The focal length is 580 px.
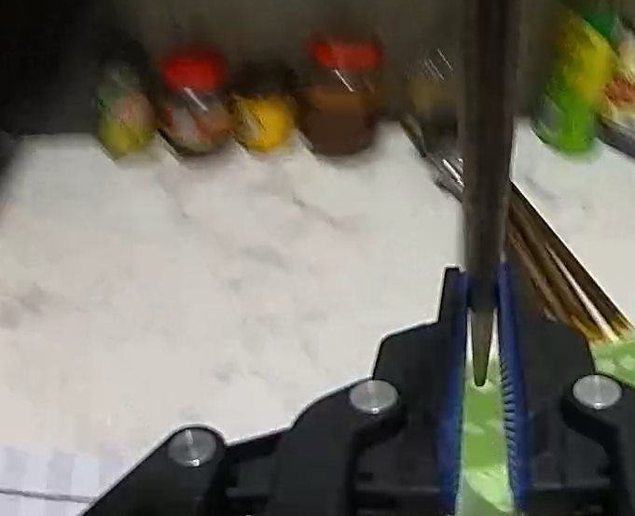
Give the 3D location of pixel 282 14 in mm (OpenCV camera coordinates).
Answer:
(-48, -267, 607)

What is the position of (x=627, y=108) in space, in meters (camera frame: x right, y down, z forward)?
(0.377, -0.178, 0.613)

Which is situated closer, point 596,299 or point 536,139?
point 596,299

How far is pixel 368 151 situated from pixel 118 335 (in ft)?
1.191

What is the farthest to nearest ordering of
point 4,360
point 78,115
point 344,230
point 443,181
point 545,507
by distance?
point 78,115, point 443,181, point 344,230, point 4,360, point 545,507

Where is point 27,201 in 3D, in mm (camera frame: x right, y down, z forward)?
(-336, -46, 598)

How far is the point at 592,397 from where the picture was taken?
0.248 ft

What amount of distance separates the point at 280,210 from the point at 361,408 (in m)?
0.511

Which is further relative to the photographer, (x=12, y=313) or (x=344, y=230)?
(x=344, y=230)

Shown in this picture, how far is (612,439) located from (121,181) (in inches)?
24.55

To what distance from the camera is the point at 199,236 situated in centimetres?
55.8

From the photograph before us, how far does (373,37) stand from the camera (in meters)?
0.611

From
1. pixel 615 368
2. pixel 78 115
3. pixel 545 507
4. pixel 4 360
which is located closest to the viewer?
pixel 545 507

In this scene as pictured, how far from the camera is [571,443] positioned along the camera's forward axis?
0.074 m

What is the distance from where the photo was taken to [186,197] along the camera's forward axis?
604mm

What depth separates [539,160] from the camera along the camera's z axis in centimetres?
64.7

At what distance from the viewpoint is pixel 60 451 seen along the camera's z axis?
371 millimetres

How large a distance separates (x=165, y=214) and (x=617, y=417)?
55.3 cm

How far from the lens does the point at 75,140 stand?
2.272 ft

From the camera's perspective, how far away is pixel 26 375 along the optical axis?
422 mm

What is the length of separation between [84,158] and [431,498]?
2.228 feet

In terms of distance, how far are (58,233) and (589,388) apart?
57.2cm
